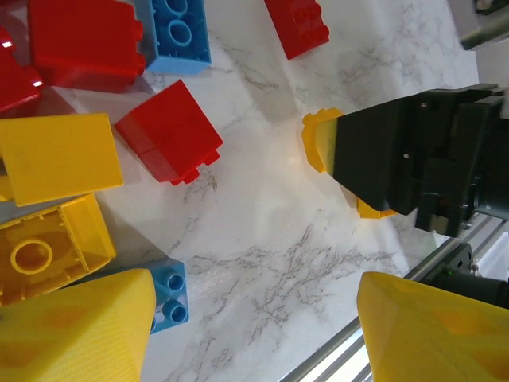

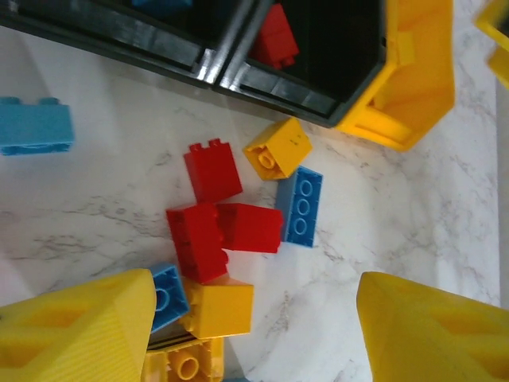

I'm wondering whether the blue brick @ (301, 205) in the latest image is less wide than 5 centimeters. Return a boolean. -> True
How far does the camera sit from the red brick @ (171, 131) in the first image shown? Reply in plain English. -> The camera is 14.7 centimeters from the red brick @ (171, 131) in the first image shown.
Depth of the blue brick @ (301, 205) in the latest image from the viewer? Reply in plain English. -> It's 26.2 centimeters away.
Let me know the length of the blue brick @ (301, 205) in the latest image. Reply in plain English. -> It comes to about 6.4 centimeters.
